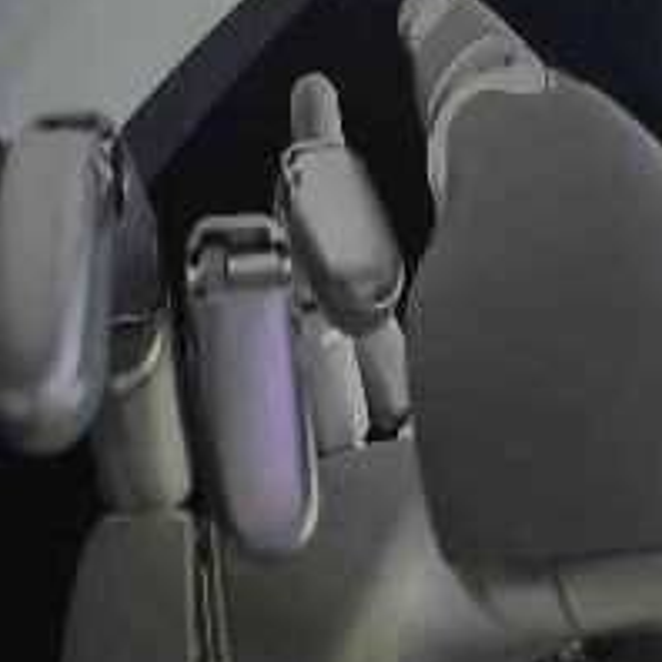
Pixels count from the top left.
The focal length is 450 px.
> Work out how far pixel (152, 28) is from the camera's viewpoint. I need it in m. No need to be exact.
0.20 m
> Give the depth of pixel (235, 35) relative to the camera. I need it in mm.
307 mm
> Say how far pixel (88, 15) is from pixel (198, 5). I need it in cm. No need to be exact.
9 cm
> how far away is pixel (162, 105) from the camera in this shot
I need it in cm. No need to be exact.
27 cm
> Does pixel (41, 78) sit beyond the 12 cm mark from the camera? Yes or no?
yes
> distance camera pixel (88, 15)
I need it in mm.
149 mm
